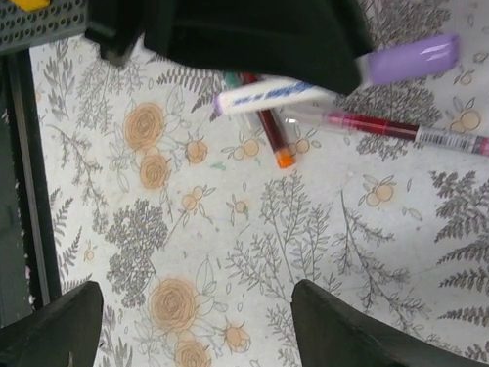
Is the marker at pixel (x=464, y=142) leftward or rightward of the gripper? right
Is the red pen at pixel (x=273, y=130) leftward or rightward of the gripper? right
How far does the hand have to reach forward to get level with the marker at pixel (x=464, y=142)? Answer in inches. 4.2
